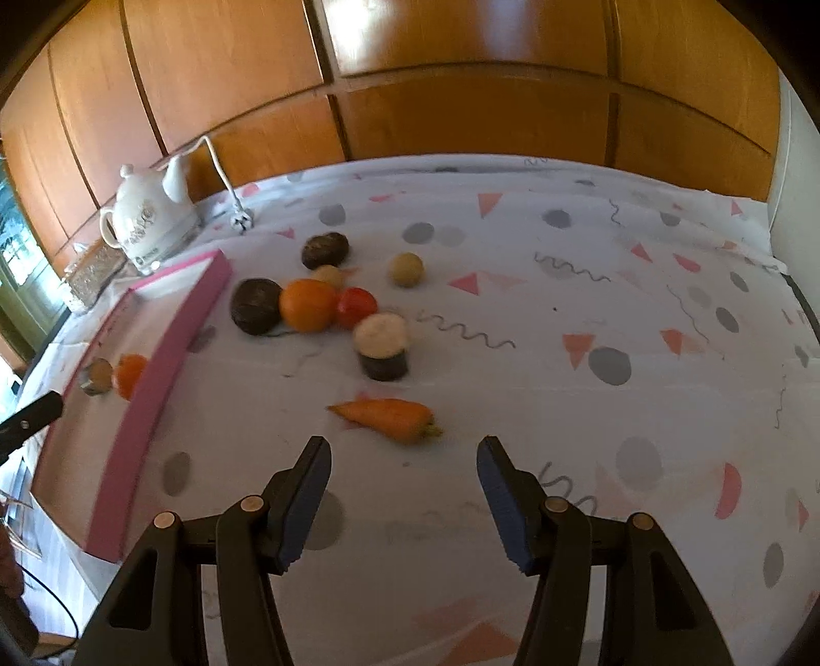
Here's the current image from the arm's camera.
- Turned upside down by a half turn, would the image show the pink-rimmed tray @ column 168, row 353 in its left half?
a) no
b) yes
- a
- Measuring sideways from the pink-rimmed tray @ column 168, row 353, which edge of the frame, left or right, could a ruler reach only in the longest distance?
a) left
b) right
- b
